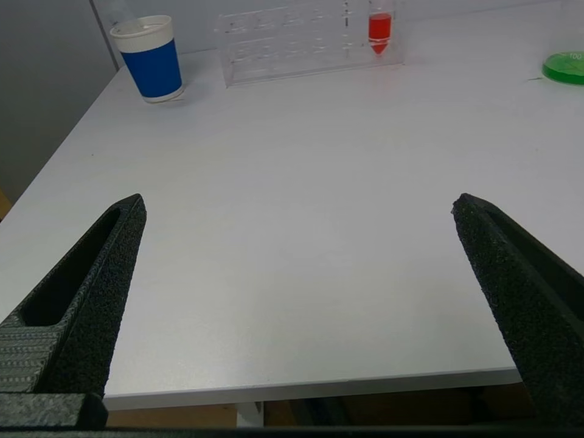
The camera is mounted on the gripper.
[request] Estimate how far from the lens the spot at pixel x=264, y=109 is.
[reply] 47.0cm
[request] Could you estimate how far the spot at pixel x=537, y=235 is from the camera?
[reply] 27.9cm
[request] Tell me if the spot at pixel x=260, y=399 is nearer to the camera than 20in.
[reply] yes
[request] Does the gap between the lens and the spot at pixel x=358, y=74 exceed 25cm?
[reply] yes
